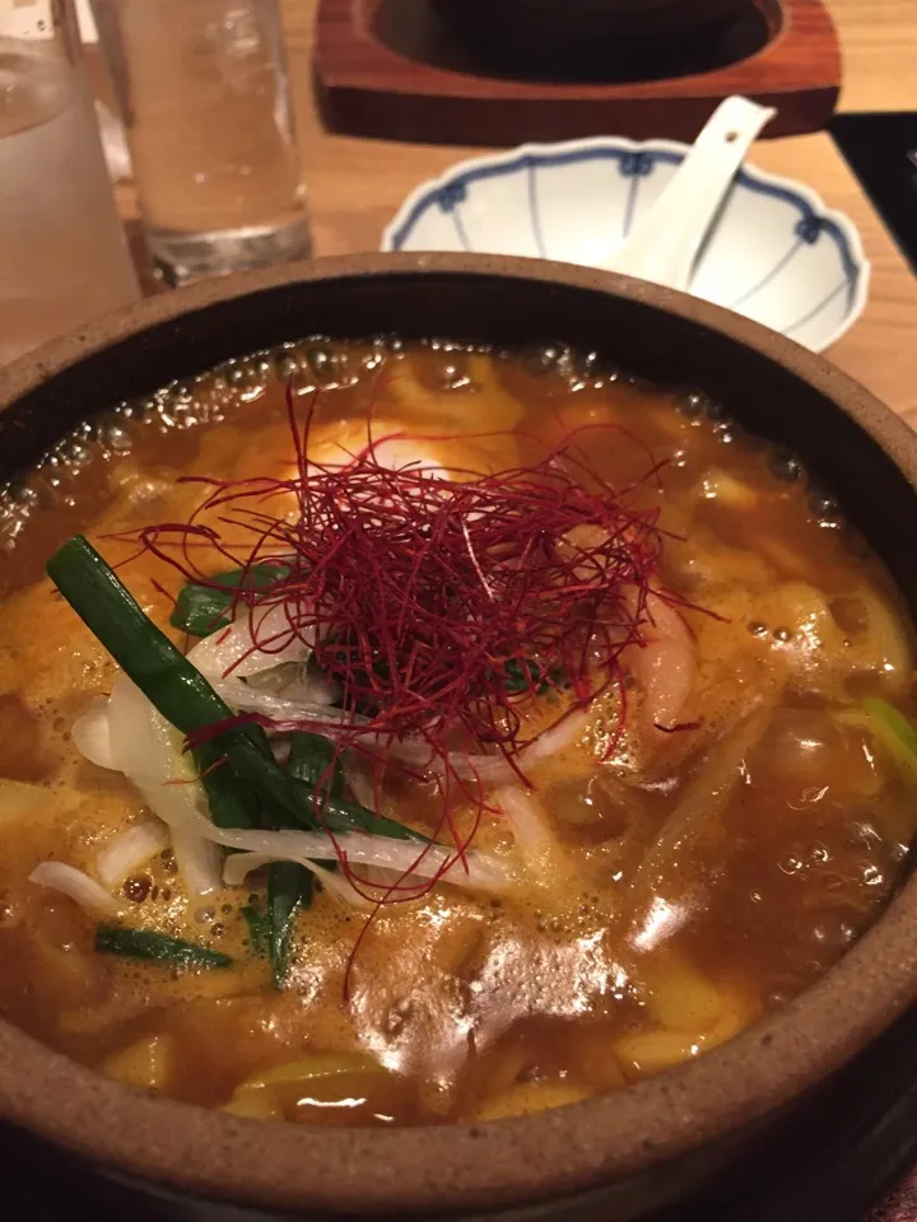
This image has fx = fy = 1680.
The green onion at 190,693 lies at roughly 287 mm from the camera.
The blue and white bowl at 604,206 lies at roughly 477 mm from the camera.
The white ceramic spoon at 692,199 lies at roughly 452 mm from the camera.
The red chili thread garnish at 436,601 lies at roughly 327 mm from the camera.
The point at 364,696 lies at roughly 307 mm from the camera.
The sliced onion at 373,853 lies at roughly 287 mm from the camera.
